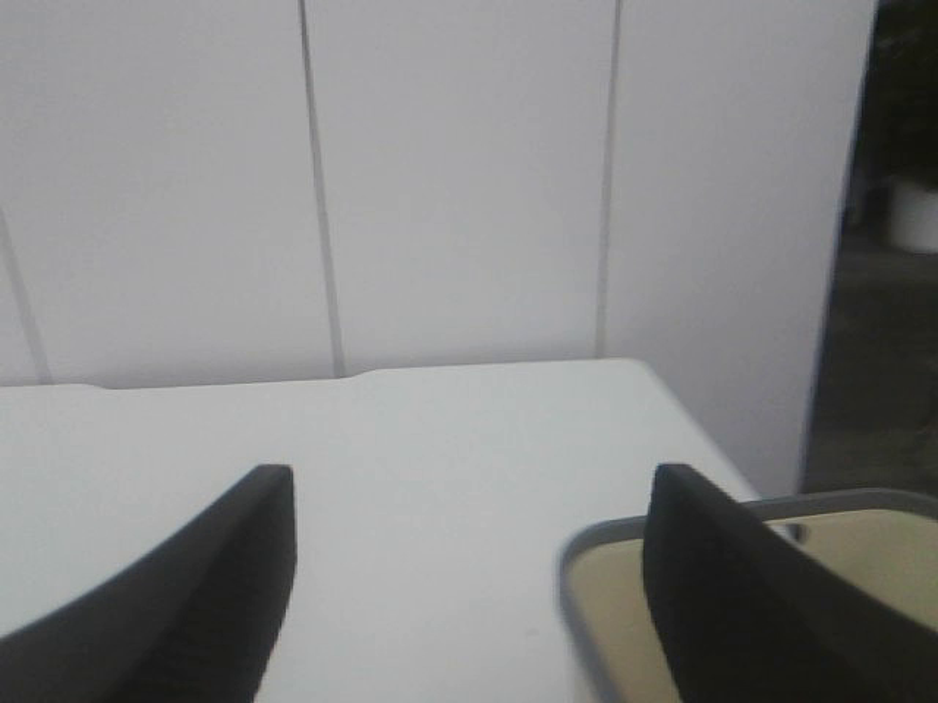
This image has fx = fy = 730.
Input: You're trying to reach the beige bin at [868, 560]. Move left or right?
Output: Right, no doubt.
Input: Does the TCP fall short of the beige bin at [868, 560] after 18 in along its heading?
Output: No
